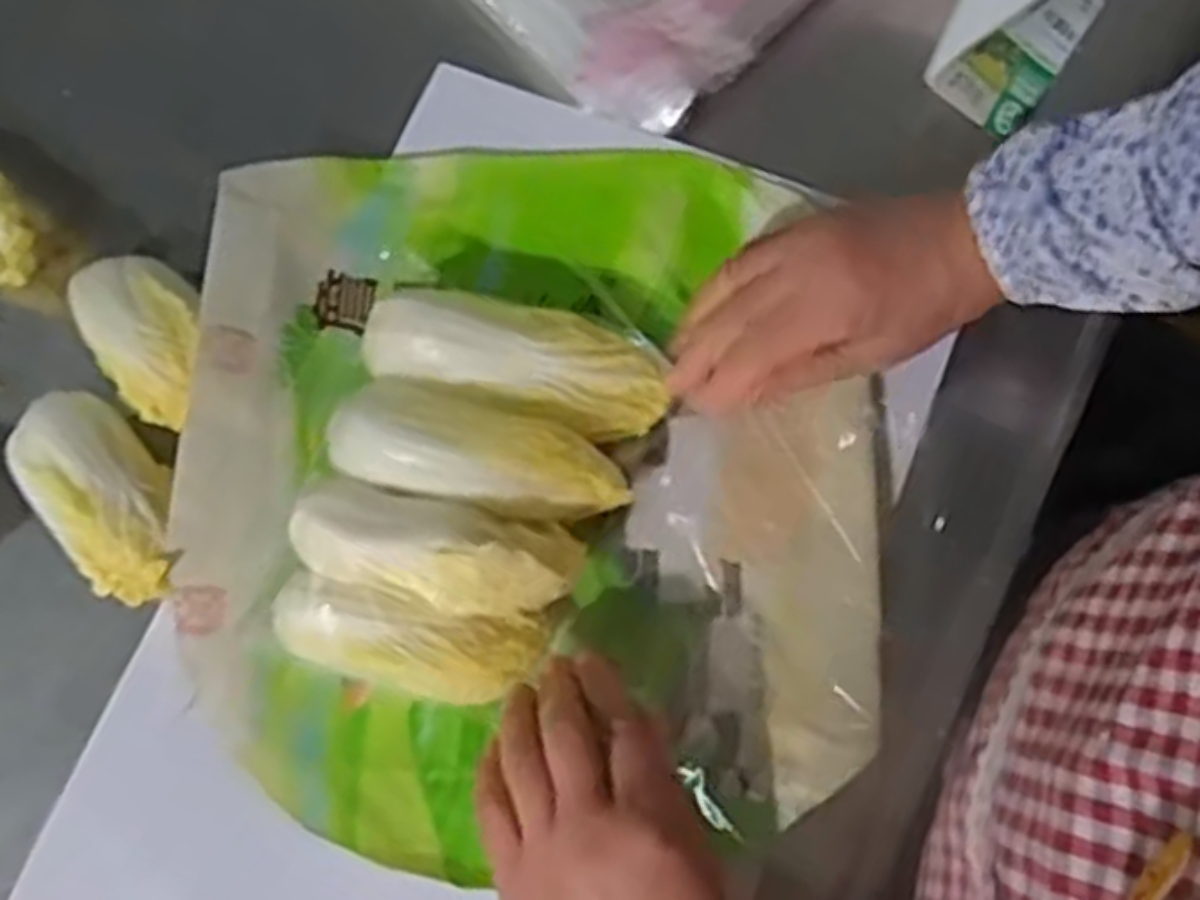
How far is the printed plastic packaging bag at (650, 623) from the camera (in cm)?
50.7
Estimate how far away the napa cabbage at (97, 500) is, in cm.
50.8
